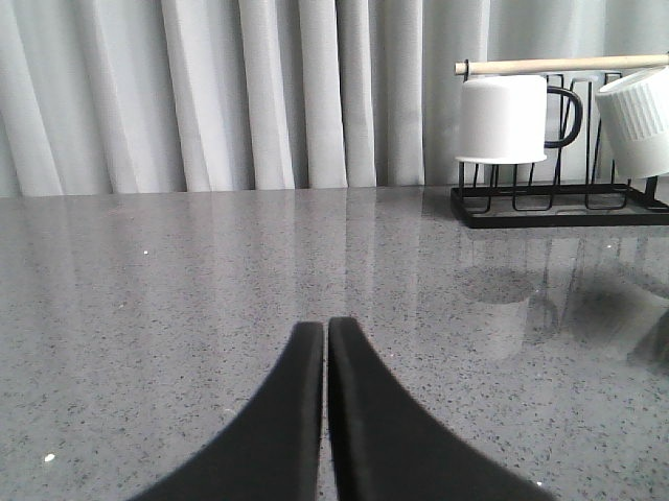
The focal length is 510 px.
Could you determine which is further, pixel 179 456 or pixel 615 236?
pixel 615 236

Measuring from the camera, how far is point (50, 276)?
49.8 centimetres

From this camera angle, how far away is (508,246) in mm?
525

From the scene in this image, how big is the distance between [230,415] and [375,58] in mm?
588

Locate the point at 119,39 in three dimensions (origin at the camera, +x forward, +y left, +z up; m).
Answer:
(0.722, 0.301, 0.263)

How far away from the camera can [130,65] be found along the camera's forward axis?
737 millimetres

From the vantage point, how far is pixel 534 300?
0.413 metres

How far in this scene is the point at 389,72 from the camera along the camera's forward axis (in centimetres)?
75.3

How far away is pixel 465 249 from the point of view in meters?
0.520

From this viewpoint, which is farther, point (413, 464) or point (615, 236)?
point (615, 236)

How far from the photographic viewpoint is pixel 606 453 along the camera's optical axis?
0.259 metres

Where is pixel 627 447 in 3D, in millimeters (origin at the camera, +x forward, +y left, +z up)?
(262, -148, -112)

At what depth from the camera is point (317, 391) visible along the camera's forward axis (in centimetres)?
8.7

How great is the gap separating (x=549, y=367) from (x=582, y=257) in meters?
0.202

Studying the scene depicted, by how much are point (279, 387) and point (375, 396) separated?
0.63 inches

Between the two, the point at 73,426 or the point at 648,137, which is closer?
the point at 73,426

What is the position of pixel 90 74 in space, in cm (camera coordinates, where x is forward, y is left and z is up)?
(72.8, 34.4, 21.5)

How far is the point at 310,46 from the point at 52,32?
361 mm

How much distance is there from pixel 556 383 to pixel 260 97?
57.1cm

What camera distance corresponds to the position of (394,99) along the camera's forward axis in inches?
29.66

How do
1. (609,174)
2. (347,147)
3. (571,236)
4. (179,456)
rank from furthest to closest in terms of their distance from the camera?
(347,147) → (609,174) → (571,236) → (179,456)

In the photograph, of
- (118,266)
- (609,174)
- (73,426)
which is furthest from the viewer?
(609,174)

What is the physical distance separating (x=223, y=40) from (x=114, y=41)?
14.8cm
